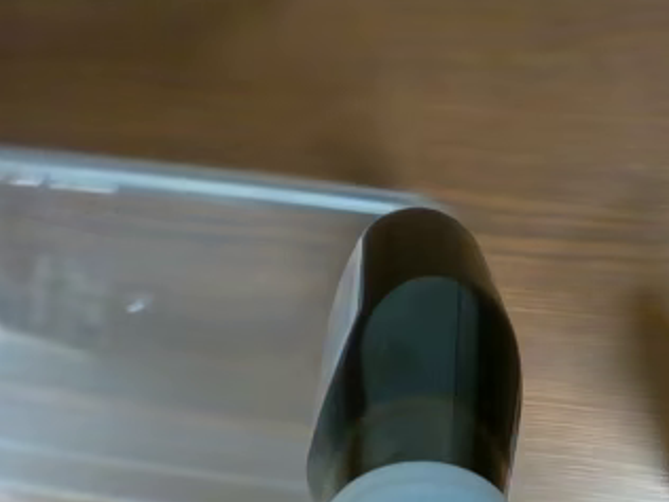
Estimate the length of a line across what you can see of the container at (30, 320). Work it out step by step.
Real size ≈ 18.5 cm
Edges: (27, 485), (67, 155)
Size in pixels = sqrt((67 - 27)^2 + (485 - 155)^2) = 332 px
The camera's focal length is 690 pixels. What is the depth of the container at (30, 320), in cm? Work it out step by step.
Depth = focal length * real size / size in pixels = 690 * 18.5 / 332 = 38.4 cm
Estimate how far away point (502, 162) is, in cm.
33.4
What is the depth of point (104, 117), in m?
0.35
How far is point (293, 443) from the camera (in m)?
0.37
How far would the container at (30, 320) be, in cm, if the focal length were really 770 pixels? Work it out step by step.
Depth = focal length * real size / size in pixels = 770 * 18.5 / 332 = 42.9 cm
